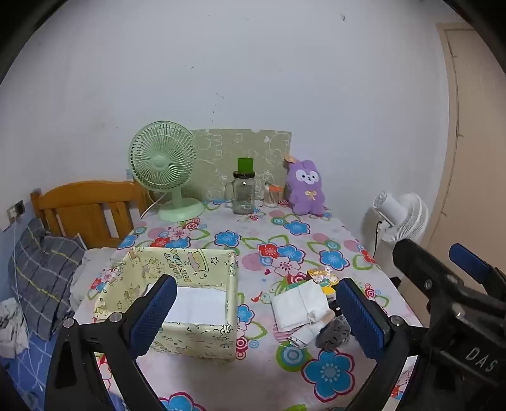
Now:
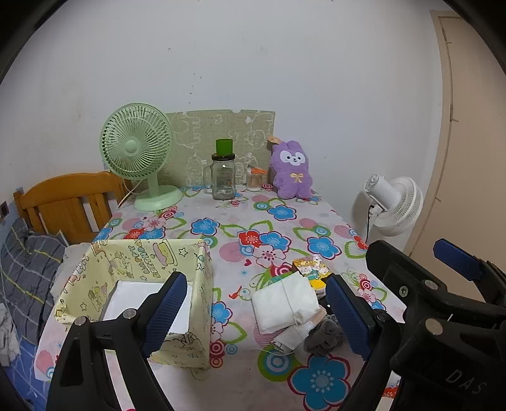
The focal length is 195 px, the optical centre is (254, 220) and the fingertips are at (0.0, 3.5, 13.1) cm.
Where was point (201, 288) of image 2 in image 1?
[234, 290]
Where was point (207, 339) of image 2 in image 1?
[235, 334]
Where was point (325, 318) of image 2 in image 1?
[334, 318]
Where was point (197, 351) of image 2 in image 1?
[230, 341]
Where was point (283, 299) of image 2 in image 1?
[299, 302]
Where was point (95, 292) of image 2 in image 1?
[130, 293]
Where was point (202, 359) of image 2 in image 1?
[231, 350]
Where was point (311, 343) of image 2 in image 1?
[322, 339]
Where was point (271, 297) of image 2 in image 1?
[288, 301]
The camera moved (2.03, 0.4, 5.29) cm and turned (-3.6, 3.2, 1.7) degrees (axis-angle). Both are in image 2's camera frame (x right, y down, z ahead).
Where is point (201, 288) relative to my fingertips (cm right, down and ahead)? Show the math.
Same point in image 1: (234, 290)
Lens distortion: too large to triangulate
Depth by eye ~ 20.2 cm
Right of the camera ~ -5.9 cm
Down from the camera ~ 7.5 cm
From the fingertips = (right, down, depth) - fingertips = (-5.9, 7.5, 20.2) - (0.0, 3.5, 13.1) = (-5.9, 4.0, 7.1) cm
Between the fingers? no
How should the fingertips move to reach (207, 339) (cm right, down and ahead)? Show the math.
Same point in image 1: (235, 334)
Lens distortion: too large to triangulate
Depth by eye ~ 19.9 cm
Right of the camera ~ -5.7 cm
Down from the camera ~ 14.2 cm
From the fingertips = (right, down, depth) - fingertips = (-5.7, 14.2, 19.9) - (0.0, 3.5, 13.1) = (-5.7, 10.7, 6.8) cm
Between the fingers? no
